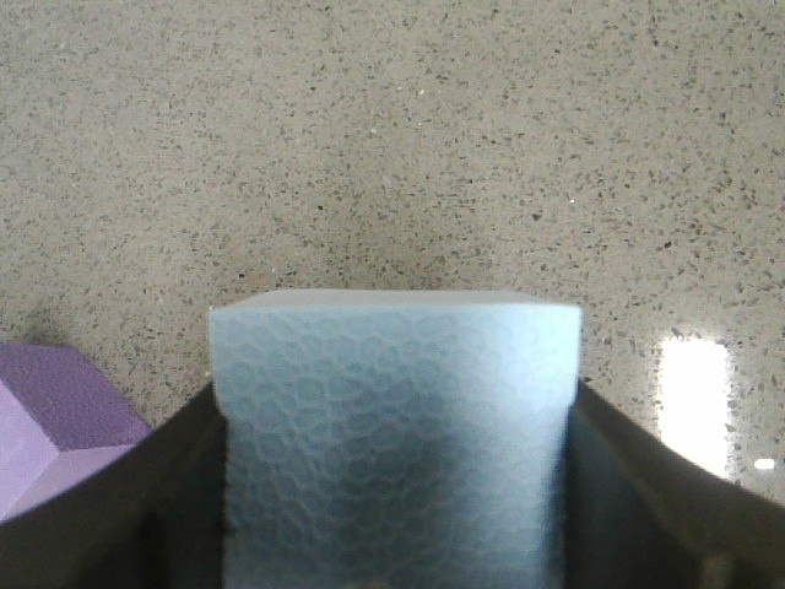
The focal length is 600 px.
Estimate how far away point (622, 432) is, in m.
0.09
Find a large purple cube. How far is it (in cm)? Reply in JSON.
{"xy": [66, 422], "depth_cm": 21.7}
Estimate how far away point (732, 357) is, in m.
0.22
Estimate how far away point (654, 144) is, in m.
0.24
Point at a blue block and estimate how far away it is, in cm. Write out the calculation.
Pixel: (396, 417)
Edge pixels: (228, 439), (563, 439)
Span in pixels = 563 - 228 = 335 px
Real span ≈ 5.3 cm
Distance from the camera = focal length * real span / span in pixels = 600 * 5.3 / 335 = 9.5 cm
